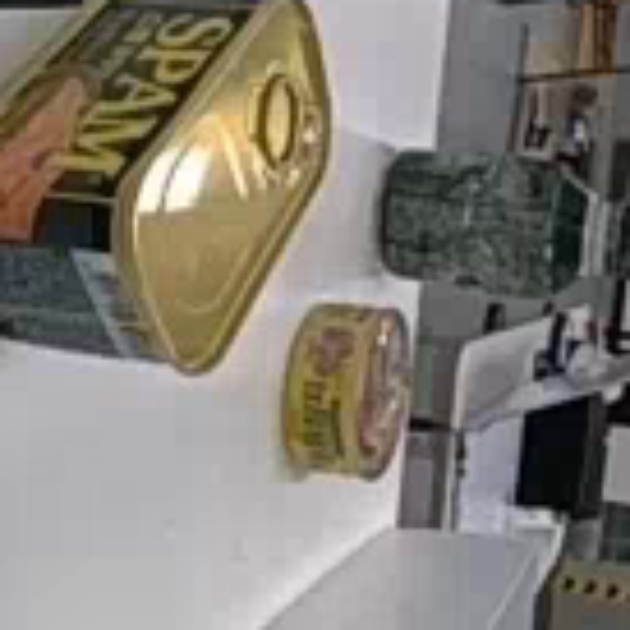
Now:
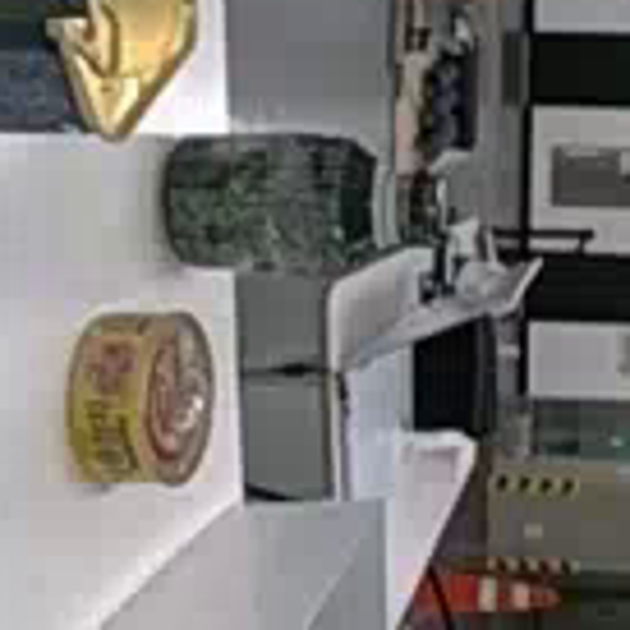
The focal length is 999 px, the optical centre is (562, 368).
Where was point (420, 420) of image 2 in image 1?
[521, 496]
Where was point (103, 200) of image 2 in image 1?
[324, 198]
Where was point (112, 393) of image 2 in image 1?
[330, 376]
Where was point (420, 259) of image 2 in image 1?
[540, 336]
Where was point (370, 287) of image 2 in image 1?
[494, 354]
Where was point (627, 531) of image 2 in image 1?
out of view
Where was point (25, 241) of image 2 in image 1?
hidden
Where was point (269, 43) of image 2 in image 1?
hidden
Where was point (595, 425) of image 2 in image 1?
out of view
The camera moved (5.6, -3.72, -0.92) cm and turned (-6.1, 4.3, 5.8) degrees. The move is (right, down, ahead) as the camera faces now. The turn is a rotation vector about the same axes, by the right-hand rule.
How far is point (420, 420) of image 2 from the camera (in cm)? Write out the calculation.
Match in image 1: (521, 496)
Lens distortion: small
Corrected for the turn = (521, 496) rotated by (6.1, -4.3, -5.8) degrees = (454, 397)
Shift in x = 454 - 420 = 34 px
Pixels from centre = 454 - 562 = -108 px
Depth = (focal length * move right - pixels from centre * move ahead) / shift = (999 * 5.6 - (-108) * (-0.92)) / 34 = (5594.4 - 99.36) / 34 = 5495.04 / 34 = 161.6 cm
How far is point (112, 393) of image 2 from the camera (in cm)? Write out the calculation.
Match in image 1: (330, 376)
Lens distortion: small
Corrected for the turn = (330, 376) rotated by (6.1, -4.3, -5.8) degrees = (245, 296)
Shift in x = 245 - 112 = 133 px
Pixels from centre = 245 - 562 = -317 px
Depth = (focal length * move right - pixels from centre * move ahead) / shift = (999 * 5.6 - (-317) * (-0.92)) / 133 = (5594.4 - 291.64) / 133 = 5302.76 / 133 = 39.9 cm
